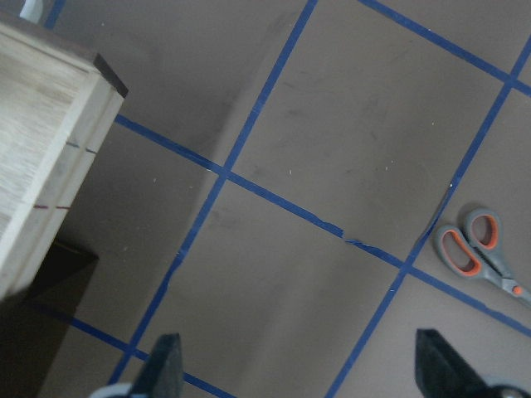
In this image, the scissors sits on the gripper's right.
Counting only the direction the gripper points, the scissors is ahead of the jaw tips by 11 in.
